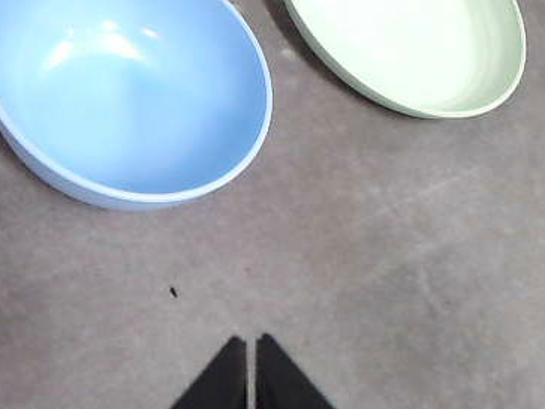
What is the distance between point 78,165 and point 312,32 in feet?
0.552

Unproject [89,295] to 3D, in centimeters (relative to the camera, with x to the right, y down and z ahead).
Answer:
(-8.5, 4.2, 31.3)

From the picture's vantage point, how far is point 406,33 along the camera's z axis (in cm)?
47.9

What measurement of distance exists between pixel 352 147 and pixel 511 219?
122mm

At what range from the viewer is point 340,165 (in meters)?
0.410

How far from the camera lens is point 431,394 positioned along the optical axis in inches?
14.70

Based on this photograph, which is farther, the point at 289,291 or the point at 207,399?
the point at 289,291

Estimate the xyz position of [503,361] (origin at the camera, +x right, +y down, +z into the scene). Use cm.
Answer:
(13.5, 9.2, 40.4)

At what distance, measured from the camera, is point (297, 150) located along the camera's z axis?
0.400 metres

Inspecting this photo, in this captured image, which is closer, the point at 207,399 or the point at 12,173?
the point at 207,399

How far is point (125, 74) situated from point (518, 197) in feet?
0.903

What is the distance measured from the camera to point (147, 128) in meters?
0.351

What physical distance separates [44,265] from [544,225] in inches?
12.89

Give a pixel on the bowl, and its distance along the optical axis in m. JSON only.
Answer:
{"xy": [122, 71], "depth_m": 0.356}

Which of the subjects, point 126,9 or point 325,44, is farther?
point 325,44

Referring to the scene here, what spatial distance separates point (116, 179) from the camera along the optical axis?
0.330m

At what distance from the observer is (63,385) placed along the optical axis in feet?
0.961

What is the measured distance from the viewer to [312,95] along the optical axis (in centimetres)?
42.3
